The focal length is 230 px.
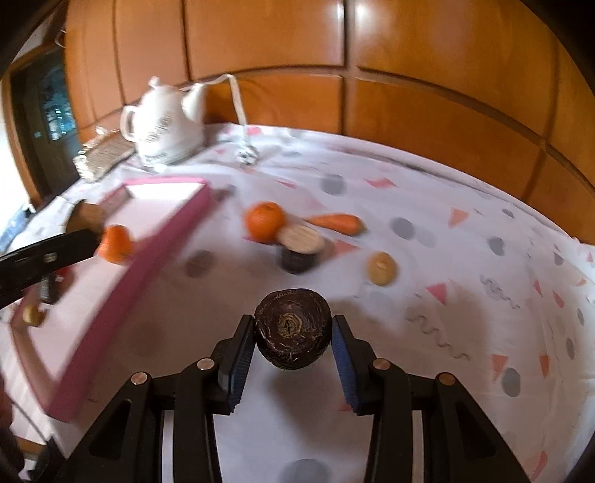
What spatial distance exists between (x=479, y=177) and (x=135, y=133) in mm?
665

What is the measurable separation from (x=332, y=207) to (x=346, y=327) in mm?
182

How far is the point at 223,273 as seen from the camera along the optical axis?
19.1 cm

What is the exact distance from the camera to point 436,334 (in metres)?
0.15

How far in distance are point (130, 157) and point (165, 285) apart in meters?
0.57

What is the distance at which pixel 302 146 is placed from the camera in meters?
0.38

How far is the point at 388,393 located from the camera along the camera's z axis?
0.06m

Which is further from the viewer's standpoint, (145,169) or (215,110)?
(215,110)

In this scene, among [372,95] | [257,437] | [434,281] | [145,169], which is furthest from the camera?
[145,169]

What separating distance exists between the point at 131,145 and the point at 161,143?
298mm

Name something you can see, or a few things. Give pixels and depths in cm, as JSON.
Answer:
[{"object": "small yellow fruit", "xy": [381, 268], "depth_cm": 17.7}, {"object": "carrot", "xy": [337, 222], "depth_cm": 22.4}, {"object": "dark cut chunk", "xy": [301, 247], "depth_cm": 18.1}, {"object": "patterned cloth", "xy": [465, 278], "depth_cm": 18.8}]

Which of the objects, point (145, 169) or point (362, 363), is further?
point (145, 169)

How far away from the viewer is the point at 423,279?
19.0cm

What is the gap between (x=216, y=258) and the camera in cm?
20.2

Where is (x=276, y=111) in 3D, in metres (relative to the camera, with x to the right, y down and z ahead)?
(-0.032, -0.297, 0.391)

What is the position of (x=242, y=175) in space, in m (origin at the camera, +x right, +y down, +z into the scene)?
(-0.065, -0.109, 0.280)

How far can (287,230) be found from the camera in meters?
0.19

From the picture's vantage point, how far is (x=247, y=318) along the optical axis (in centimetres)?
11.5
